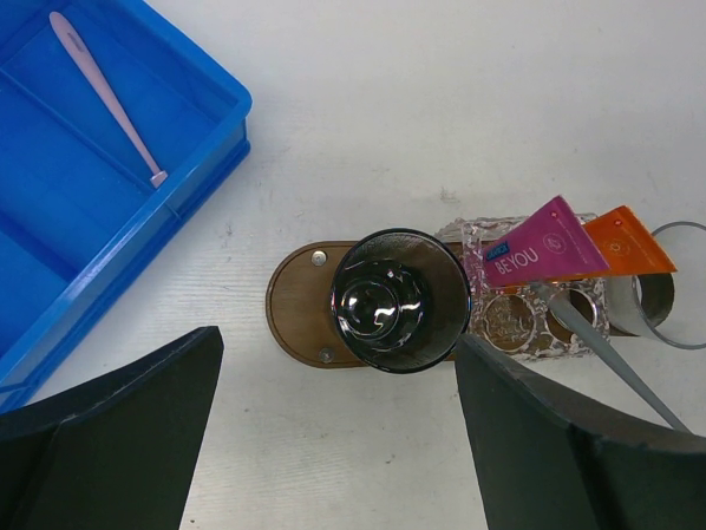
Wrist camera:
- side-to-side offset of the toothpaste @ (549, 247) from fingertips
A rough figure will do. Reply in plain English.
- About 113 mm right.
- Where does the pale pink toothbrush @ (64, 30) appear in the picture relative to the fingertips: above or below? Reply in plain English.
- The pale pink toothbrush @ (64, 30) appears above the fingertips in the picture.
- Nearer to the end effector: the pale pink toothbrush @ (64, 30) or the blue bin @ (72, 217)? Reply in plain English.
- the blue bin
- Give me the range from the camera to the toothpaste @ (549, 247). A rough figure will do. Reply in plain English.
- Approximately 256 mm.
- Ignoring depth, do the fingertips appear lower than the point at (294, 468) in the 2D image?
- No.
